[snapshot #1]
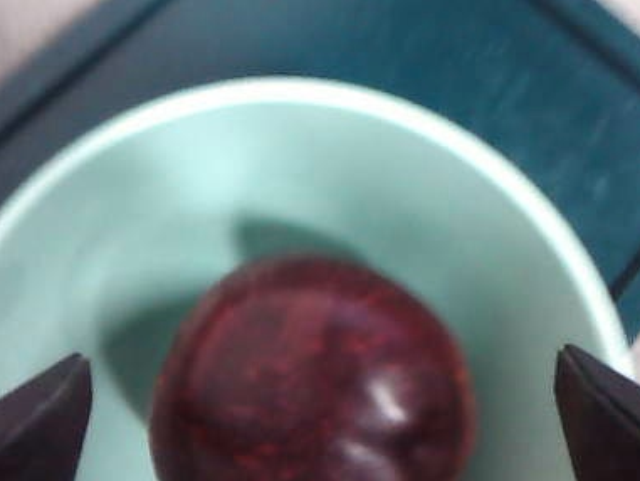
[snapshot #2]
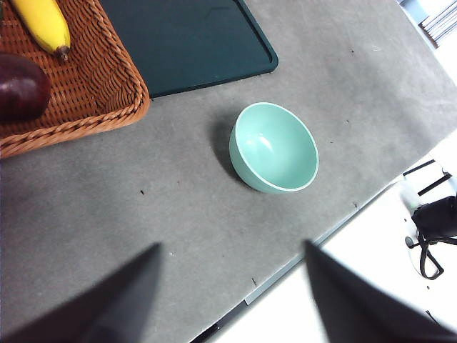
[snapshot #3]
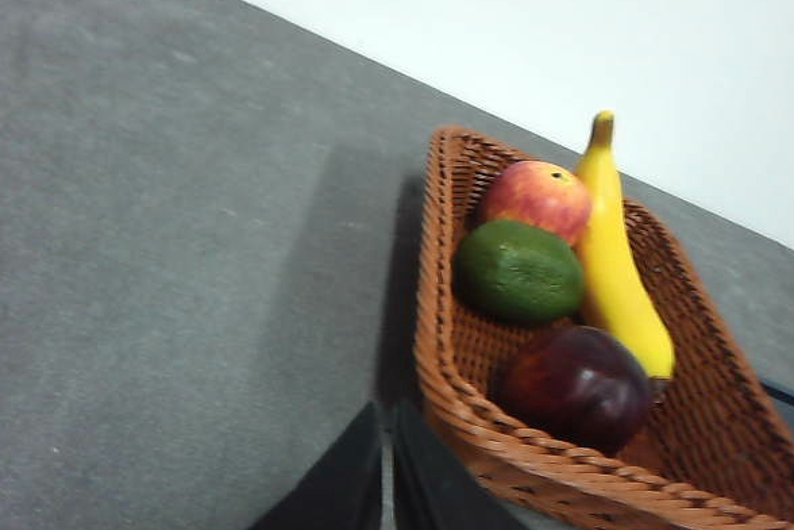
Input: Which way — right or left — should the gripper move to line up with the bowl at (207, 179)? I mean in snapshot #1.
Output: Left.
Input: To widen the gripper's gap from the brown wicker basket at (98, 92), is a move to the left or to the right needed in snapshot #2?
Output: Right.
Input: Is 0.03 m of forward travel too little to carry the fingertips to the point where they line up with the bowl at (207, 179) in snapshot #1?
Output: Yes.
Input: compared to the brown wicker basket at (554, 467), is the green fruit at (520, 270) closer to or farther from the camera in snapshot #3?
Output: Farther.
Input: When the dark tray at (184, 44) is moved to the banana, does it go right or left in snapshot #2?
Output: Left.
